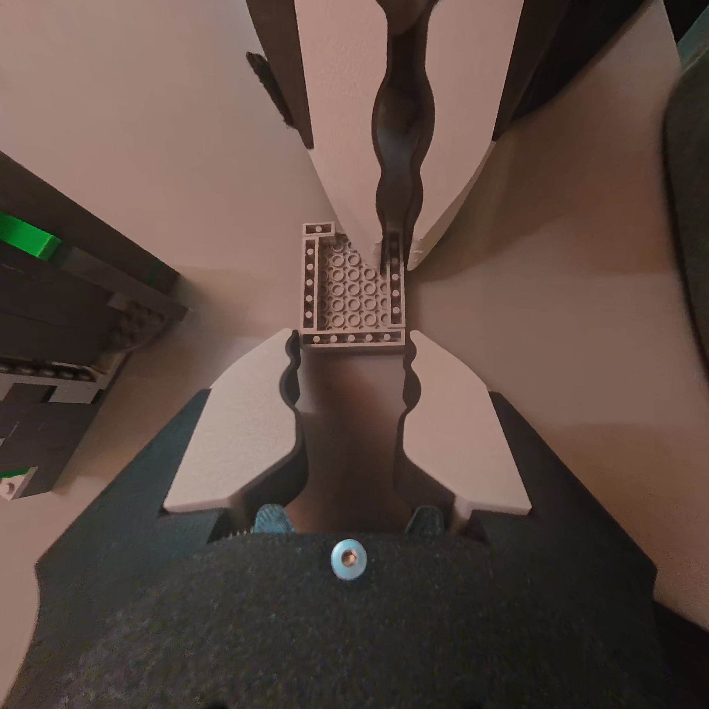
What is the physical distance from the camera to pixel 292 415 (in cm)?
8.1

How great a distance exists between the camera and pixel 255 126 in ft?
0.595

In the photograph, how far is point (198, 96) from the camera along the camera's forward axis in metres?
0.190

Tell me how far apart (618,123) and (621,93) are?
0.020m

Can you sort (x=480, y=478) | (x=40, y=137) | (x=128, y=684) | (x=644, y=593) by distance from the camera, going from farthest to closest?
(x=40, y=137) > (x=644, y=593) > (x=480, y=478) > (x=128, y=684)

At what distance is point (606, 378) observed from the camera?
0.135 m

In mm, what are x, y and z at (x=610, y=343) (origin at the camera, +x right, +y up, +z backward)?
(119, 5, -138)

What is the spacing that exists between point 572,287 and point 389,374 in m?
0.098

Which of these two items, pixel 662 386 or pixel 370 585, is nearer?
pixel 370 585

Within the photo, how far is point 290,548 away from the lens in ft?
0.164

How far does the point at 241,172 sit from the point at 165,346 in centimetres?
11.0

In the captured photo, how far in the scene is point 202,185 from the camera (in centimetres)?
17.7

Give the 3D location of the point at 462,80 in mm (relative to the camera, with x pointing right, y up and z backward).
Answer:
(34, 86, -93)

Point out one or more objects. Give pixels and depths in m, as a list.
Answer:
- pale table (537, 345): 0.141 m

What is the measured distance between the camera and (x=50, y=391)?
13.0 centimetres

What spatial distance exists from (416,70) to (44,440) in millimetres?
215

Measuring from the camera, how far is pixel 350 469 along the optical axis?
139mm

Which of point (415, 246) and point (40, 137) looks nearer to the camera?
point (415, 246)
